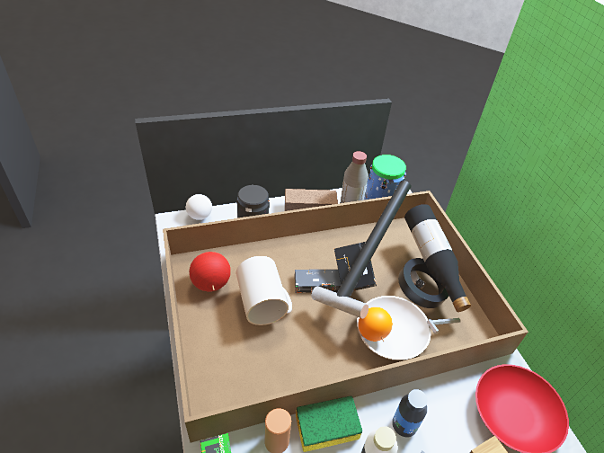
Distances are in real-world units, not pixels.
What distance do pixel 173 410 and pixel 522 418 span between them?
3.530ft

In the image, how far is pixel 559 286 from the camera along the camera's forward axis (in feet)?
3.31

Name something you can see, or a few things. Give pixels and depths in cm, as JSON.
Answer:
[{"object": "bottle", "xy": [355, 179], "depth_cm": 103.5}, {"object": "ball", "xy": [199, 207], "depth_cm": 105.2}, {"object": "mug", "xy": [262, 288], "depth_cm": 84.7}]

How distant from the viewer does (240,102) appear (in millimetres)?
2814

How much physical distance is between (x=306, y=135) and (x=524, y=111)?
1.764ft

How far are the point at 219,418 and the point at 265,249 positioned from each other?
0.40 meters

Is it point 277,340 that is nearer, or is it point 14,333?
point 277,340

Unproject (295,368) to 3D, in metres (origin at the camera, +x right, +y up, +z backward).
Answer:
(-0.011, -0.251, -0.838)

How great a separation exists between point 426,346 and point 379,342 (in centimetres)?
8.7

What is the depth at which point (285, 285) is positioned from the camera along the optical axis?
969mm

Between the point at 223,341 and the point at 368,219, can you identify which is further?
the point at 368,219

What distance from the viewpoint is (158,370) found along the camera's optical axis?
1.59 m

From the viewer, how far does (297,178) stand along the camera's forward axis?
136.1cm

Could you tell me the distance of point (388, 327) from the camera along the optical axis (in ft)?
2.73

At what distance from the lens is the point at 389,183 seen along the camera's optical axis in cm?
107.8

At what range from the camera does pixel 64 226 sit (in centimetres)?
202.5

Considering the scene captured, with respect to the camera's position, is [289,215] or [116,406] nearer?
[289,215]

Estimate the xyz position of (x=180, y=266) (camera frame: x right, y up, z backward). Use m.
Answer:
(-0.247, -0.082, -0.988)
